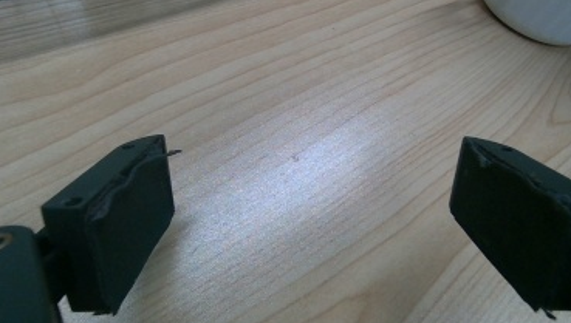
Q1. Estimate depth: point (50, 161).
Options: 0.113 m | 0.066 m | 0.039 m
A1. 0.113 m

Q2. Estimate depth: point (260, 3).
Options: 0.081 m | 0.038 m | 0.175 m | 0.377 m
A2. 0.175 m

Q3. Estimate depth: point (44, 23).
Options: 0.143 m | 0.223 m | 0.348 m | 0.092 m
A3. 0.143 m

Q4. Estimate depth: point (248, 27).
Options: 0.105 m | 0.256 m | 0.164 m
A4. 0.164 m

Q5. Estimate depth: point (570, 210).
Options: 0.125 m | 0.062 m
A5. 0.062 m

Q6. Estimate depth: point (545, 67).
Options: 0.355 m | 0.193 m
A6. 0.193 m

